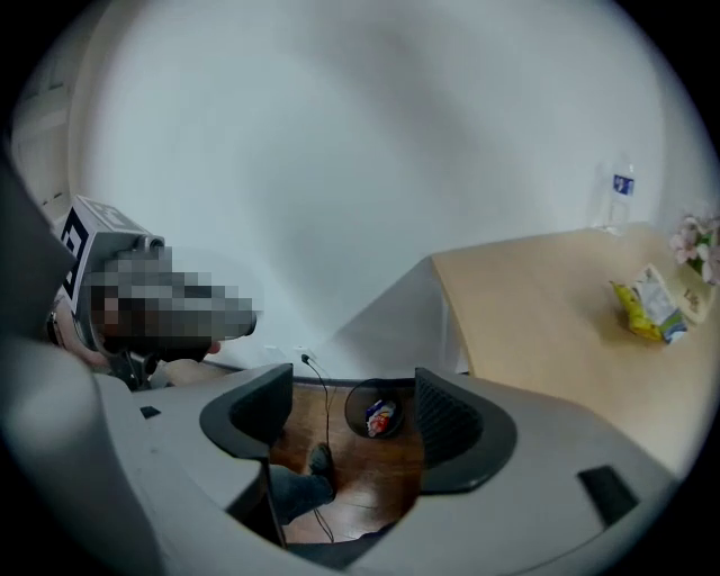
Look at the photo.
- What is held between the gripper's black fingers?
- Nothing.
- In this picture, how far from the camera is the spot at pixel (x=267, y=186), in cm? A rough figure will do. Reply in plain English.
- I'd say 33cm.
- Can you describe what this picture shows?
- A fisheye view past a gray gripper with black fingertips shows a white wall, a light wooden table with a bottle, a yellow packet and pink flowers, and a dark bin on the floor below.
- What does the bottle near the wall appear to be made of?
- It appears to be made of clear plastic.
